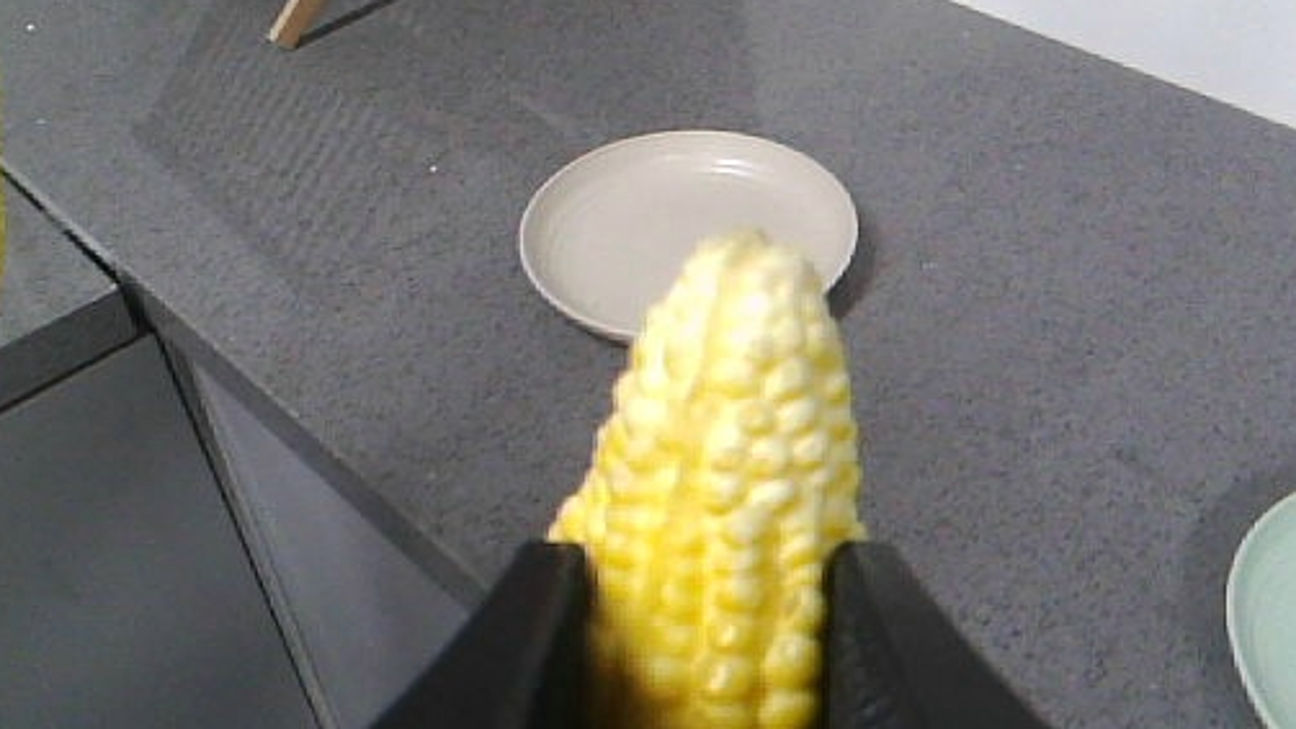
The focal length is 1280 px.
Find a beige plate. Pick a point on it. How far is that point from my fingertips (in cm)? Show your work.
Where the fingertips would meet: at (714, 642), depth: about 12.0 cm
Beige plate: at (611, 230), depth: about 78.4 cm
Ahead = object depth - fingertip depth = 78.4 - 12.0 = 66.4 cm
Right of the fingertips: about -6.2 cm
Down from the fingertips: about -8.7 cm
Straight-line distance = sqrt(ahead^2 + right^2 + down^2) = sqrt(66.4^2 + (-6.2)^2 + (-8.7)^2) = 67.3 cm
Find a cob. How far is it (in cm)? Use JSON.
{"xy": [707, 513], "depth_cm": 11.1}
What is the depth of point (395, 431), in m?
0.675
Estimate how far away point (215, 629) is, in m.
1.012
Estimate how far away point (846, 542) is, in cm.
11.8
